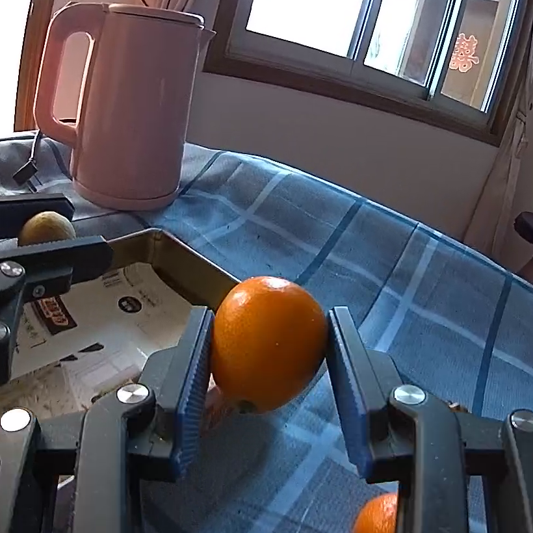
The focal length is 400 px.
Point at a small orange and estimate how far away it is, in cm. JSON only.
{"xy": [270, 328], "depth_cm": 10.0}
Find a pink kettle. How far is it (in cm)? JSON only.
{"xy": [126, 140], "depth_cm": 41.8}
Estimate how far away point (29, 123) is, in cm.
99.4
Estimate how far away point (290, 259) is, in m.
0.422
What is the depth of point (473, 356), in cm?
33.4
